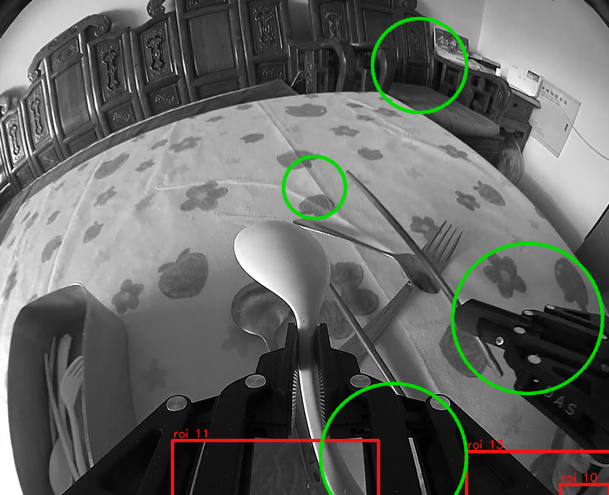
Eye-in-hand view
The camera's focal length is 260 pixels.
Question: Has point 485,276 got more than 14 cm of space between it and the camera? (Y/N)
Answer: Y

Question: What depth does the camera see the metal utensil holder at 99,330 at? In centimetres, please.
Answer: 12.7

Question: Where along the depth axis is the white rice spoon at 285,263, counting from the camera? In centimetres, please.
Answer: 11.7

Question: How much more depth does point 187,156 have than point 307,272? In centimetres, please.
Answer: 22.3

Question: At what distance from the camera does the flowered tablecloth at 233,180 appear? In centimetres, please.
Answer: 29.1

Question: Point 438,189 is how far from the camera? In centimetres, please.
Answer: 28.2

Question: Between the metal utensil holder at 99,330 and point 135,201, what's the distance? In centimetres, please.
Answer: 20.9

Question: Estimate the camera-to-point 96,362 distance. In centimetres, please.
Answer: 11.0

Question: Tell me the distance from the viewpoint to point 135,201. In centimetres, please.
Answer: 28.0

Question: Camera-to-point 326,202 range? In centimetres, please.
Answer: 25.9

